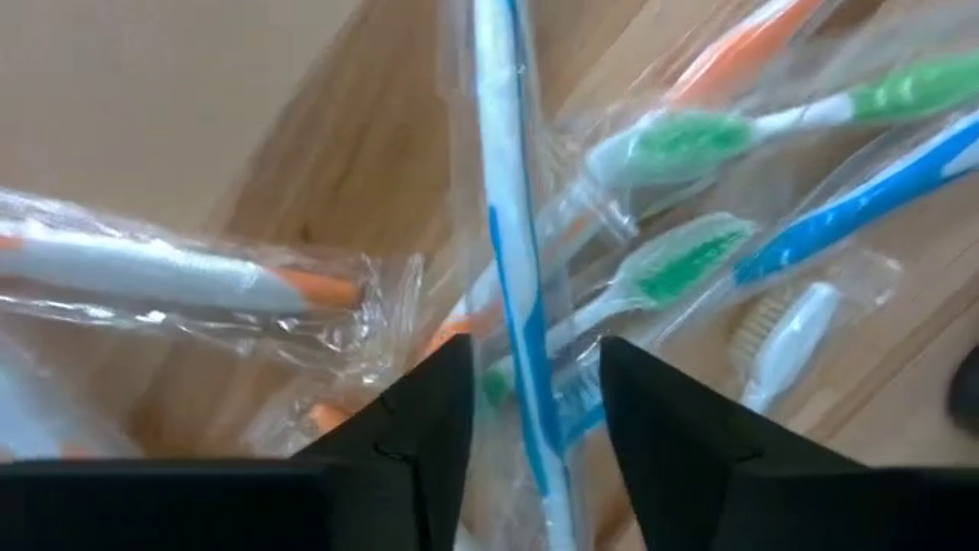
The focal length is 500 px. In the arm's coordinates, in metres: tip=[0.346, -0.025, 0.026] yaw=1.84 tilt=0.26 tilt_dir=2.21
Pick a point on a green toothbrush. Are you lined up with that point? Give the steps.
Green toothbrush: at (667, 267)
Spot straight below the gripper: (538, 366)
Gap right in the picture ≈ 0.029 m
Gap up in the picture ≈ 0.021 m
Picture right, in the arm's axes = (cos(yaw), sin(yaw)) = (cos(1.84), sin(1.84)) = (-0.266, 0.964)
Picture up, in the arm's axes = (-sin(yaw), cos(yaw)) = (-0.964, -0.266)
Move = gap right × picture right + gap up × picture up = 0.029 × (-0.266, 0.964) + 0.021 × (-0.964, -0.266) = (-0.028, 0.022) m
New position = tip + move = (0.346, -0.025) + (-0.028, 0.022) = (0.318, -0.003) m
Length of the move = √((-0.028)² + 0.022²) = 0.036 m
Lined up (within 0.02 m)? 0.036 ≥ 0.02, so no
